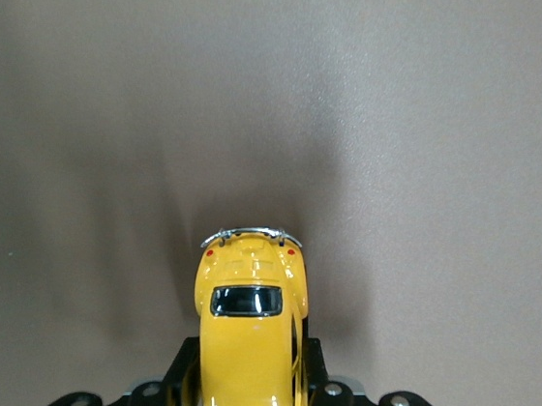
Q: depth from camera for the car seen at (x=250, y=348)
(A) 7.6cm (B) 13.1cm
A: (B) 13.1cm
Q: What is the distance between the camera and point (x=206, y=64)?
(A) 14.2cm (B) 23.7cm (C) 8.5cm (D) 5.1cm
A: (A) 14.2cm
Q: distance from camera to point (x=108, y=325)?
(A) 15.9cm (B) 3.8cm (C) 7.7cm
A: (A) 15.9cm
Q: If I'm looking through this camera, how far away is point (x=206, y=75)?
(A) 14.2cm (B) 29.9cm
A: (A) 14.2cm
Q: From this vantage point, how far off is point (x=351, y=72)?
(A) 7.7cm (B) 14.1cm
A: (B) 14.1cm
Q: In this picture, how far from the camera is point (x=251, y=382)?
(A) 13.0cm (B) 2.6cm (C) 7.6cm (D) 4.5cm
A: (A) 13.0cm
Q: Please tell me the depth of point (x=234, y=172) as seen from the camera.
(A) 48.3cm (B) 14.8cm (C) 26.7cm (D) 8.2cm
A: (B) 14.8cm
